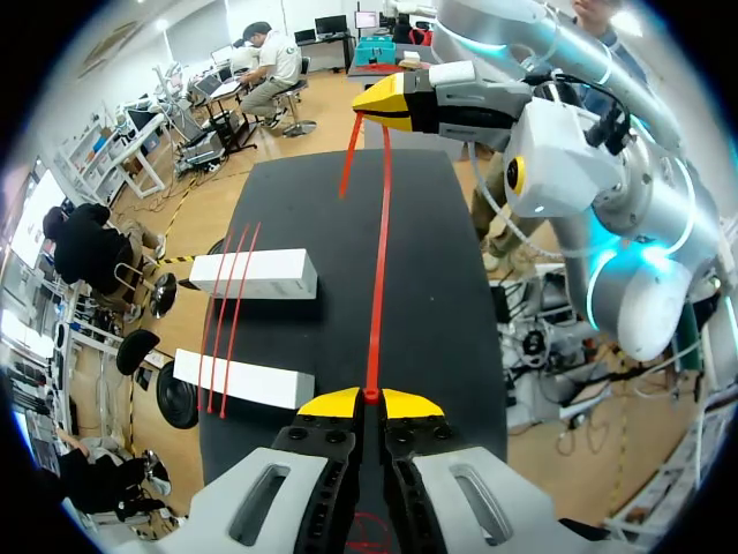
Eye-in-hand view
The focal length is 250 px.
| the spot at (565,375) distance from viewpoint | 32 inches |
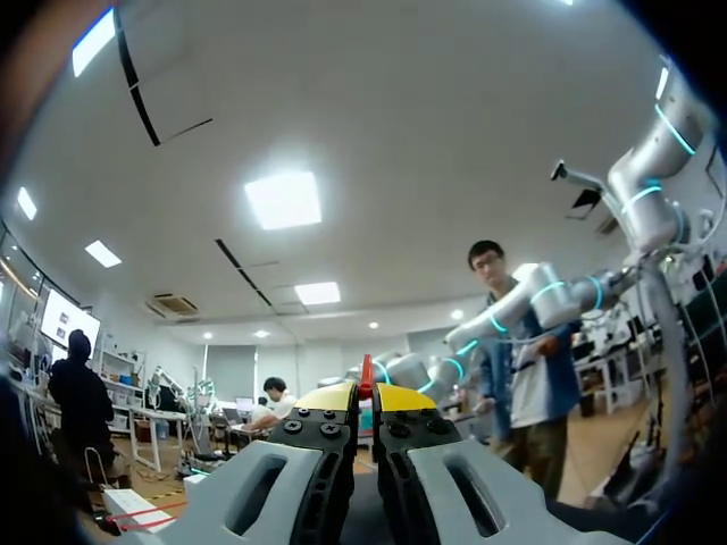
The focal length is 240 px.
| the spot at (236,145) distance from viewpoint | 54 inches |
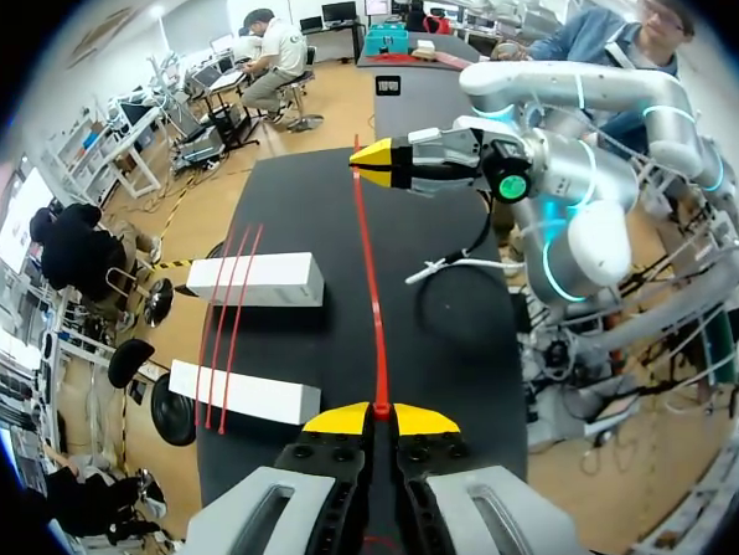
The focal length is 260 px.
| the spot at (425,463) distance from viewpoint | 2 inches |
